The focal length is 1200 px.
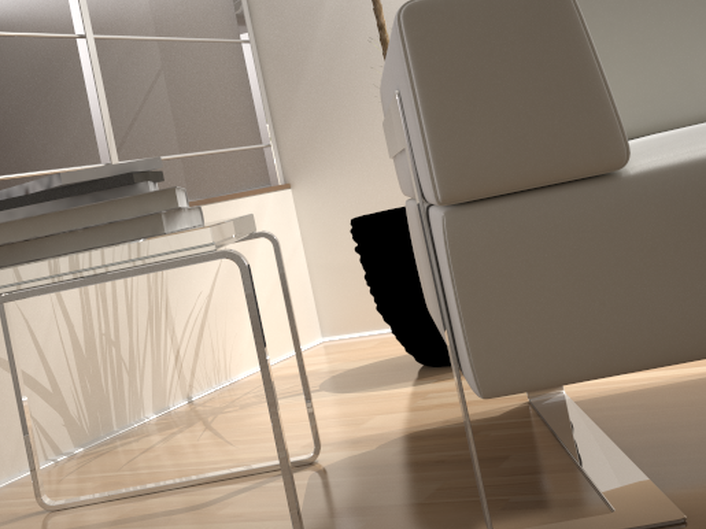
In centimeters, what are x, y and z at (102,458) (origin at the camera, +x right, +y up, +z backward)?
(-48, -37, -229)

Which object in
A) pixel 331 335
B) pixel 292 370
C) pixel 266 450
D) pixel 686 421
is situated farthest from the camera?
pixel 331 335

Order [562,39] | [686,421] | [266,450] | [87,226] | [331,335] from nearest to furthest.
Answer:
[562,39]
[87,226]
[686,421]
[266,450]
[331,335]

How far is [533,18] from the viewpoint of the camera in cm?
114

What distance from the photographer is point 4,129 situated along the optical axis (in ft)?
12.4

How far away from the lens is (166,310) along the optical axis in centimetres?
275

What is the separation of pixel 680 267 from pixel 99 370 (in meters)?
1.60

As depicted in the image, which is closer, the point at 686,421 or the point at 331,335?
the point at 686,421

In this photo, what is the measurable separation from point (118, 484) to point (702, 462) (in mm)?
962

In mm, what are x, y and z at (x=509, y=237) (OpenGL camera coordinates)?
(146, 27, -1156)

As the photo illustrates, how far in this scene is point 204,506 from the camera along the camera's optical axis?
177 cm

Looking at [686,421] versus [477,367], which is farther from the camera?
[686,421]

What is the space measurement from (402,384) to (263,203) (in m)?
0.92

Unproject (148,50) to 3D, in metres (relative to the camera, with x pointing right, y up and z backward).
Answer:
(-0.61, 0.64, -3.50)

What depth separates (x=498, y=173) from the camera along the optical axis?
1151 mm

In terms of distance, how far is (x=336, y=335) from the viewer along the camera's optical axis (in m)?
3.38

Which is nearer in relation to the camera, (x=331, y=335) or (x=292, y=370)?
(x=292, y=370)

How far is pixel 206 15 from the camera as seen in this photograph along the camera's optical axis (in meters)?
3.40

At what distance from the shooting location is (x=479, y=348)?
3.82 ft

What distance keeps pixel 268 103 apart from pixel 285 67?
116 millimetres

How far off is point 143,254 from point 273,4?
2072 mm

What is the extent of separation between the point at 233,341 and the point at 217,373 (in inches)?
4.6

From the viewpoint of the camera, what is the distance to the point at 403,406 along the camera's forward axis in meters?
2.24
